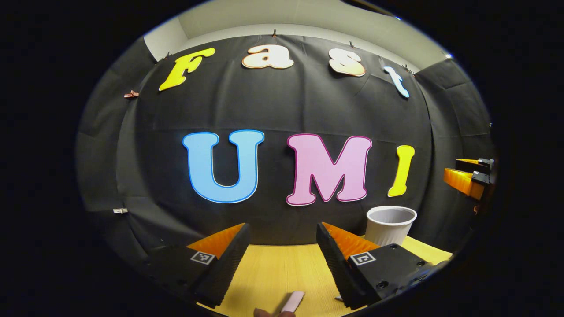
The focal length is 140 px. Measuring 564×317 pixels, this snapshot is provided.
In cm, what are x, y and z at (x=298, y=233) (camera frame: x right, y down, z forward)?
(7.4, 35.8, 53.9)

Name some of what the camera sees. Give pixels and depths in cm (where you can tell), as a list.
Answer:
- white ribbed plastic garbage bin (390, 224): 32.5 cm
- yellow wooden table (273, 273)

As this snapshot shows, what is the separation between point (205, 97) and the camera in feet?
1.536

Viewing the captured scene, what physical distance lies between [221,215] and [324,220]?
422 millimetres

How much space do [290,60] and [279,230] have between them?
2.784 ft

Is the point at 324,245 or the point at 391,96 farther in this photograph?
the point at 391,96

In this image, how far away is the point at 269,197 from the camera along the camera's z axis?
490mm

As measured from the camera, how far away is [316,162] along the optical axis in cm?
47.4

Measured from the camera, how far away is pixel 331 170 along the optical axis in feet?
1.570

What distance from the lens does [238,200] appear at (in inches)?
18.93

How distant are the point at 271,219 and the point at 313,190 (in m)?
0.208

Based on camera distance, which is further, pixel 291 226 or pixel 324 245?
pixel 291 226

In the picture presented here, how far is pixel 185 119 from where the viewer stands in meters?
0.462

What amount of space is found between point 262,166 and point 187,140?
322mm

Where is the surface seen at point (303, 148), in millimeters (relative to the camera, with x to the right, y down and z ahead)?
(75, -51, 470)

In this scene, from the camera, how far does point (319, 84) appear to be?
48.2cm

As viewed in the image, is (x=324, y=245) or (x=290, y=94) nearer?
(x=324, y=245)

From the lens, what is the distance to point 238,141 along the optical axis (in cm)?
46.5
